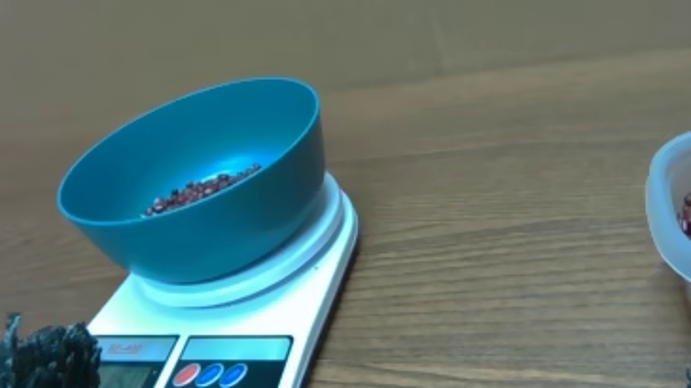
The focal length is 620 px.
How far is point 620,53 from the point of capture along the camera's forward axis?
1.845 ft

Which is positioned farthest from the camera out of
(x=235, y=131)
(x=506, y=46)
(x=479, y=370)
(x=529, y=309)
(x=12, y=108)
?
(x=12, y=108)

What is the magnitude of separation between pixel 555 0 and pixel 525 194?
0.776ft

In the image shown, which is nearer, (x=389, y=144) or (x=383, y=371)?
(x=383, y=371)

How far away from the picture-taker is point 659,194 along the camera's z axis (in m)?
0.27

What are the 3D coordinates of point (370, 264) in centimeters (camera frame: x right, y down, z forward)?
(1.7, 4.5, 40.9)

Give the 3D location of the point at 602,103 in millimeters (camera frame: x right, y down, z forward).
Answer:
(216, -76, 493)

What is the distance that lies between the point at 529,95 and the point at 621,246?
0.734ft

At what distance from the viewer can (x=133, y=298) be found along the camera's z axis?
0.41 metres

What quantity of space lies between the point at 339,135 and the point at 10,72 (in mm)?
506

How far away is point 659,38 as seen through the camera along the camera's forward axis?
54.2 centimetres

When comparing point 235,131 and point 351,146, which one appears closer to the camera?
point 235,131

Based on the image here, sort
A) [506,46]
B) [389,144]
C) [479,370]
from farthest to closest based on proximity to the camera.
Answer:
[506,46] → [389,144] → [479,370]

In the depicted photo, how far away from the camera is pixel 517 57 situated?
0.60 m

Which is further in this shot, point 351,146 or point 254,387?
point 351,146

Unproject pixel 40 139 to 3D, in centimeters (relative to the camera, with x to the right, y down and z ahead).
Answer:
(-38.2, -7.1, 80.4)

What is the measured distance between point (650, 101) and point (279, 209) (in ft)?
1.05

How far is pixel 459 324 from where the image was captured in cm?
34.5

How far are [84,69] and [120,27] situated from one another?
90 millimetres

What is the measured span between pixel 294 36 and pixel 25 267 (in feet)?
1.10

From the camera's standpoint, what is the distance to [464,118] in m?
0.54

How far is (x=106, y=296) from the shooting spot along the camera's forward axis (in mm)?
466

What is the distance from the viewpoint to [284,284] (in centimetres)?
37.7
